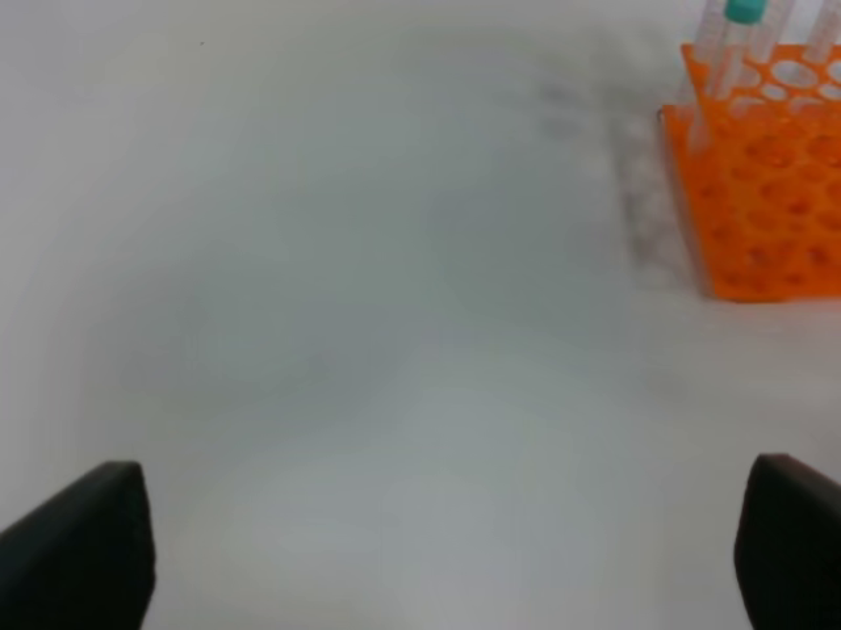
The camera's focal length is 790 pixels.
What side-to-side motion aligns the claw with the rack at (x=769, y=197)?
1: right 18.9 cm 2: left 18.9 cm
1
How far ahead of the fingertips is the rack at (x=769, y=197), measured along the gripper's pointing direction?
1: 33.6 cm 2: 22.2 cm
1
